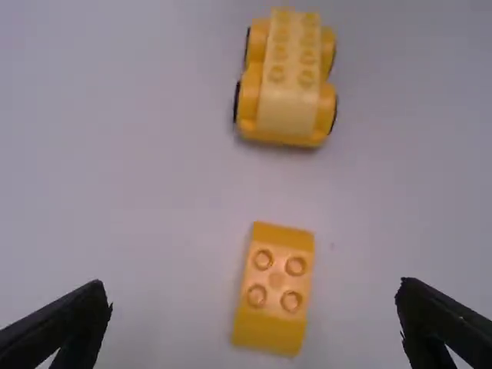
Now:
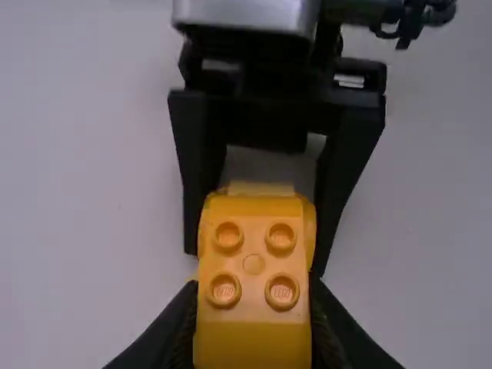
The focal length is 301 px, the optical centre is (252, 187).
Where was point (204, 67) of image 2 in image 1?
out of view
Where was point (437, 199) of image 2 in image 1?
[438, 51]
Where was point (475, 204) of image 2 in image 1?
[467, 57]
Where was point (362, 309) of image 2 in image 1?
[367, 114]
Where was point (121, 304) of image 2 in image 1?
[187, 95]
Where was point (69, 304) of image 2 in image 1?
[147, 91]
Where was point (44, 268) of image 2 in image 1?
[122, 67]
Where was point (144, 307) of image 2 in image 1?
[205, 97]
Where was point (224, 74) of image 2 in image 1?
out of view
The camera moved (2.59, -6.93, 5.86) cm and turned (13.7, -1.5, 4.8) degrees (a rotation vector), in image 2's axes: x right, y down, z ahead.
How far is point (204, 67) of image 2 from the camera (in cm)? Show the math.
In image 1: out of view, so can't triangulate
Depth ≈ 15.2 cm
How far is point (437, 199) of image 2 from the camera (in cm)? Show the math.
In image 1: (438, 51)
Lens distortion: small
With the camera's turn undone = (438, 51) rotated by (-13.7, 1.5, -4.8) degrees = (425, 115)
Parallax in y = 115 − 199 = -84 px
Pixels from centre = 115 − 187 = -72 px
Depth = (focal length × move down − pixels from centre × move ahead) / parallax = (301 × (-6.93) − (-72) × 5.86) / (-84) = (-2085.93 − (-421.92)) / (-84) = -1664.01 / (-84) = 19.8 cm
